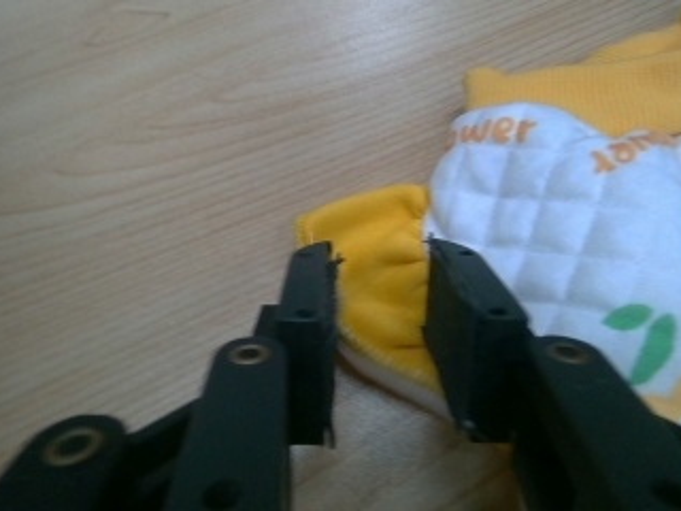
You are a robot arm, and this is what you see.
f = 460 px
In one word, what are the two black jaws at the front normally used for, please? Gripping
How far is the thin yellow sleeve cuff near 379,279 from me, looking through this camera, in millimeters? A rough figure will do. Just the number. 96
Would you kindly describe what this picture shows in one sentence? A black two-jawed gripper is positioned around a yellow part of a white and yellow fabric item with orange lettering and green leaf shapes, lying on a light wood-grain surface.
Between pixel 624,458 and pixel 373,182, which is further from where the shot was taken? pixel 373,182
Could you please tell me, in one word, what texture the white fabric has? Quilted
